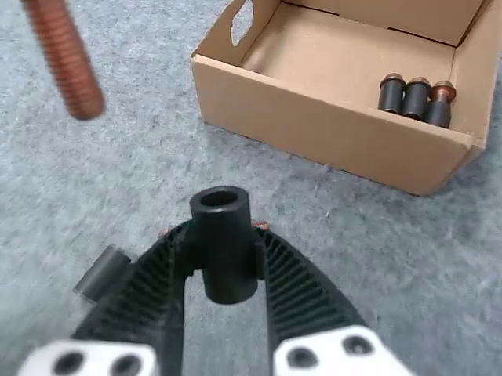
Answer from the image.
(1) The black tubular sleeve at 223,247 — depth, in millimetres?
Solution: 115 mm
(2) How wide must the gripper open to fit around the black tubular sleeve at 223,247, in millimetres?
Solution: 23 mm
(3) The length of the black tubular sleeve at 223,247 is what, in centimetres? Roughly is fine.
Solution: 4 cm
